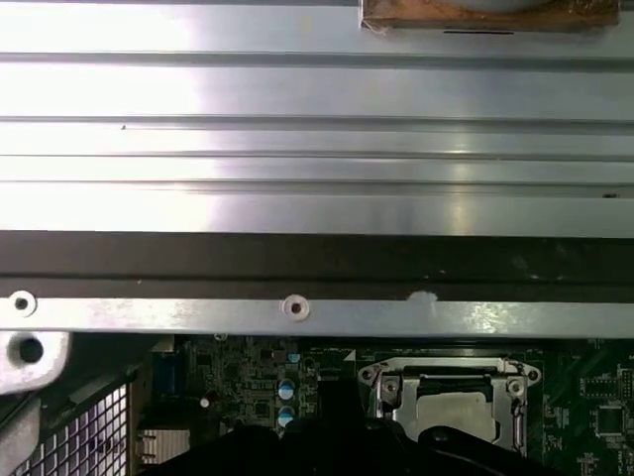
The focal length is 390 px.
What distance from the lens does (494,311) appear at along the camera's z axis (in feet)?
0.233

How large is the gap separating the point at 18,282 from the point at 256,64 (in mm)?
209

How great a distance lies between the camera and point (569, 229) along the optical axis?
0.812 ft

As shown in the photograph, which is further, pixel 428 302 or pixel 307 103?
pixel 307 103

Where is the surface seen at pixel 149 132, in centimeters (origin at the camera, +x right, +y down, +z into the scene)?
(-10.4, -6.9, 24.6)

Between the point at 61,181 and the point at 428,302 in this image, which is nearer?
the point at 428,302

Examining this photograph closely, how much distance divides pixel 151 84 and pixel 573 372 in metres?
0.303

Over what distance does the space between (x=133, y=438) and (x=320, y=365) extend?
9.8 centimetres

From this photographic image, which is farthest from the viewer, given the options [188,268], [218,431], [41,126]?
[41,126]

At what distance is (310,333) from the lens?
0.071 m

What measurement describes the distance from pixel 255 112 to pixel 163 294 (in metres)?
0.196

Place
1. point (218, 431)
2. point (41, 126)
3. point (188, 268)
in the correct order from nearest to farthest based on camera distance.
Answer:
point (188, 268) < point (218, 431) < point (41, 126)

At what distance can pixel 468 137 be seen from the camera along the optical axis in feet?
0.813

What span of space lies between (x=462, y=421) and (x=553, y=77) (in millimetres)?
216

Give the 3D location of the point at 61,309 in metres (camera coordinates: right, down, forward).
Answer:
(-0.046, 0.012, 0.071)

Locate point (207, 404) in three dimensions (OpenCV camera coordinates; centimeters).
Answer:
(-5.7, 8.6, 20.7)

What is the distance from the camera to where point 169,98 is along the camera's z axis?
0.801 feet

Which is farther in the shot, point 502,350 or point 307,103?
point 307,103

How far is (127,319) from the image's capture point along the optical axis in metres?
0.071

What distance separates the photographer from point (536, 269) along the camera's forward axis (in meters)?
0.071

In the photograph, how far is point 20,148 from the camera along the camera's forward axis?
24.5 cm

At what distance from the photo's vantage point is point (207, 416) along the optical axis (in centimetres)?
21.7

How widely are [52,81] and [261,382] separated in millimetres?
224
